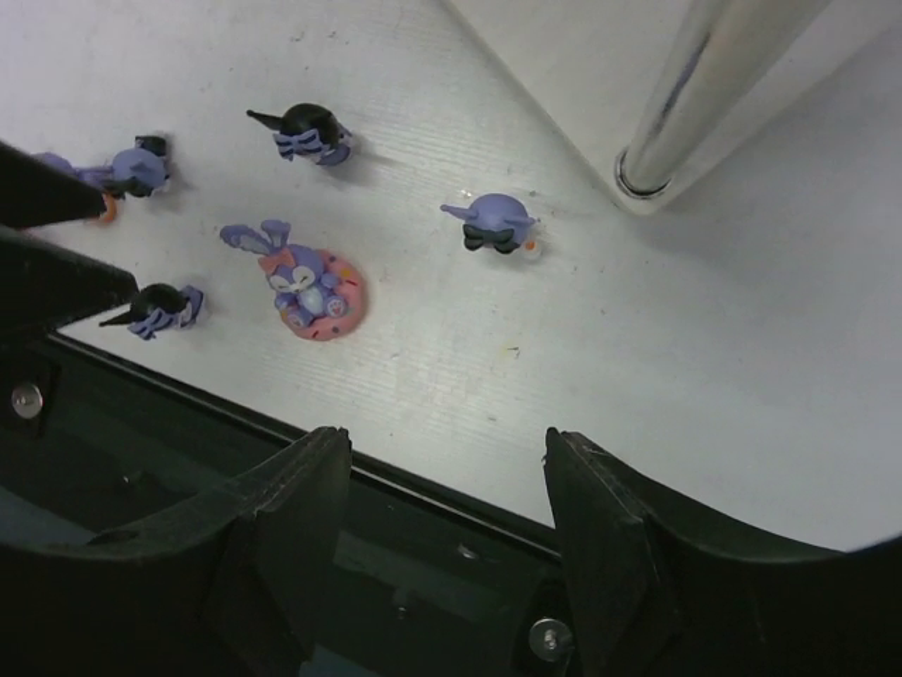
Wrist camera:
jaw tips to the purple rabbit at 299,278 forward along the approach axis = 17.2 cm.
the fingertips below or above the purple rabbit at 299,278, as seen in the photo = Below.
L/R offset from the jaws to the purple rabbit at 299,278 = 9.1 cm left.
